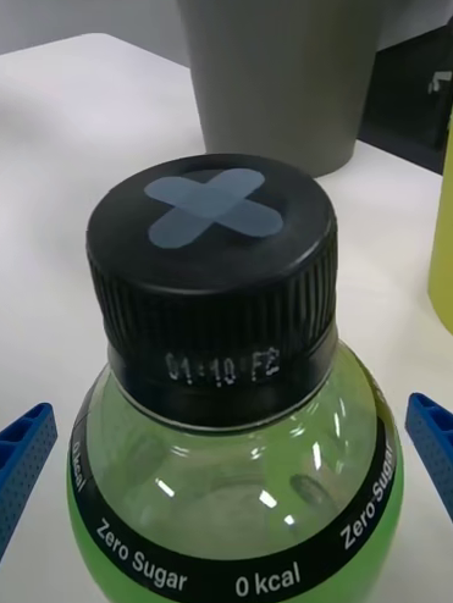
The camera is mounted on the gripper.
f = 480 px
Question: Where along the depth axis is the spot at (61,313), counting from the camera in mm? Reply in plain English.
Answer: The image puts the spot at (61,313) at a depth of 340 mm.

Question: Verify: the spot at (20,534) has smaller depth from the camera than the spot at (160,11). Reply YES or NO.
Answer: YES

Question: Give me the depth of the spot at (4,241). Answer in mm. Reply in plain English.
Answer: From the look of it, the spot at (4,241) is 407 mm from the camera.

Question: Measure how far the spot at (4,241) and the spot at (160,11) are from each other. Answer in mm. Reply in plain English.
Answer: The spot at (4,241) and the spot at (160,11) sit about 1736 mm from each other.

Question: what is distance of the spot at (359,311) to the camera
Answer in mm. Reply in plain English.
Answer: From the viewpoint of this photo, the spot at (359,311) is 324 mm away.

